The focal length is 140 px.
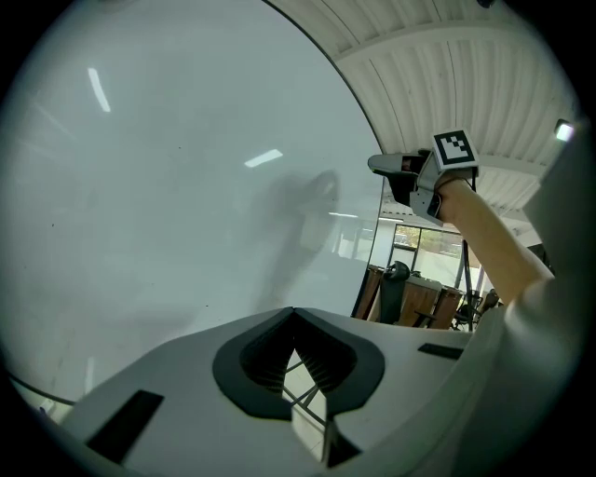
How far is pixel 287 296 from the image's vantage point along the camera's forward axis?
0.893 feet

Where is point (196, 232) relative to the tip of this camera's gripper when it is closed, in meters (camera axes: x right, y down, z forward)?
(-0.125, -0.059, 0.034)

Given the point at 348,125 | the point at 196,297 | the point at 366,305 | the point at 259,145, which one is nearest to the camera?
the point at 196,297

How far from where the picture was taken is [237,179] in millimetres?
167

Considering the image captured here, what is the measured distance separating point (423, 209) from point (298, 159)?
0.736 feet

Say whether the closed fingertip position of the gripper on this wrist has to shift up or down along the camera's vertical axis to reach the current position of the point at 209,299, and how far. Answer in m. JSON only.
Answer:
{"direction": "down", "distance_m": 0.032}

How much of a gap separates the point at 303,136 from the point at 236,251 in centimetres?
22.9

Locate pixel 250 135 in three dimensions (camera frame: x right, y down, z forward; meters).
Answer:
(-0.065, -0.140, 0.163)

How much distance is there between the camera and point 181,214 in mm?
129

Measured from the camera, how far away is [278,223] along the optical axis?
0.226 m

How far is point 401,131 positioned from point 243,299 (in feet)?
8.432

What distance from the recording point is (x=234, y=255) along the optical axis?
183 mm

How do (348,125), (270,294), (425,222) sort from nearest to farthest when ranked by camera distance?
(270,294) → (348,125) → (425,222)

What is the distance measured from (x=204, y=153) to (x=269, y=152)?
3.65 inches

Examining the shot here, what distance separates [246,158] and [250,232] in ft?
0.333

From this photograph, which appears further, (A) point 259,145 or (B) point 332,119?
(B) point 332,119

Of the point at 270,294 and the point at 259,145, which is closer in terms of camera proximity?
the point at 259,145

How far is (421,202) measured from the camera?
7.03 inches

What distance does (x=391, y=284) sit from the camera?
1.128 metres

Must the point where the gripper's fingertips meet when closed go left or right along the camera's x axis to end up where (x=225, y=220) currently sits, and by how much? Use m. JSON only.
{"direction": "left", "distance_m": 0.099}

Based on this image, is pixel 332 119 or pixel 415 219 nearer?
pixel 332 119

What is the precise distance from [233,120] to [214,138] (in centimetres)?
3.7

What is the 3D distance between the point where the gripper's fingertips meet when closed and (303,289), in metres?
0.205

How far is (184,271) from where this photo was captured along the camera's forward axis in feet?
0.457

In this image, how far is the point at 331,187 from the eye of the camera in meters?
0.312

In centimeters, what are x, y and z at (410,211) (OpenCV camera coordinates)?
(385.7, -90.4, 404.1)

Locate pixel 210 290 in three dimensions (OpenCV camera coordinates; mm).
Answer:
(-116, 71, 165)
